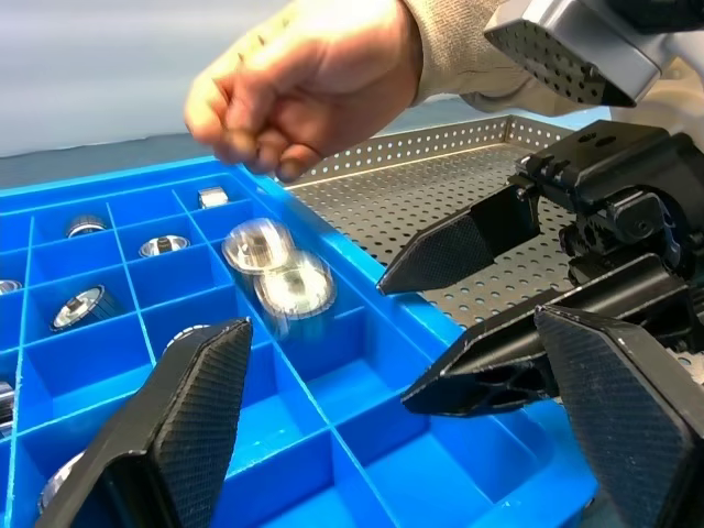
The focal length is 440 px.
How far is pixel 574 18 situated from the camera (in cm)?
10.7

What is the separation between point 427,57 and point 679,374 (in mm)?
184

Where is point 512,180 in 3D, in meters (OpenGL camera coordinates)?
(0.066, 0.036, -0.179)

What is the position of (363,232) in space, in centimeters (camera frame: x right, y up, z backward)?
(0.9, 2.9, -37.0)

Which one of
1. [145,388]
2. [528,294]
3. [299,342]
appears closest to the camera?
[145,388]

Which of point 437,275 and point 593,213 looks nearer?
point 593,213

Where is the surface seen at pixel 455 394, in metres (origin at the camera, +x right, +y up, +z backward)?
(0.028, -0.035, -0.119)

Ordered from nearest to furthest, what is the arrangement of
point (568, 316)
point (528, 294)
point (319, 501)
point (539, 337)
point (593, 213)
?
point (568, 316) < point (539, 337) < point (593, 213) < point (319, 501) < point (528, 294)

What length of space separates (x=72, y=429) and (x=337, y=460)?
10.2cm

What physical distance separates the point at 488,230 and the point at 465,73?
3.64 inches

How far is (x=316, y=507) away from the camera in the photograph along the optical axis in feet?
0.549

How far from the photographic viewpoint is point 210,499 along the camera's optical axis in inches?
3.04

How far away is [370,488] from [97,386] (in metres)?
0.153

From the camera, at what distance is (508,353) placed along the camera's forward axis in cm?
11.3

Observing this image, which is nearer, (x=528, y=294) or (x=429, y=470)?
(x=429, y=470)

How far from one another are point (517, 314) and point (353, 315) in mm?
110

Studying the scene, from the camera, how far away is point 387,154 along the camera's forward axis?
51.7 centimetres

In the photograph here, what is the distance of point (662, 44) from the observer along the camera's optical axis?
10.5 cm

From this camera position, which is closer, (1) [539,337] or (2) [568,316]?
(2) [568,316]

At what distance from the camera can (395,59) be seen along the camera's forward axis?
20.8 centimetres

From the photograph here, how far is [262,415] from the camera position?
20.2cm

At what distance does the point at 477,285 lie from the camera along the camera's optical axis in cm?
30.6

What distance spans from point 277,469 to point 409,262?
0.318 feet
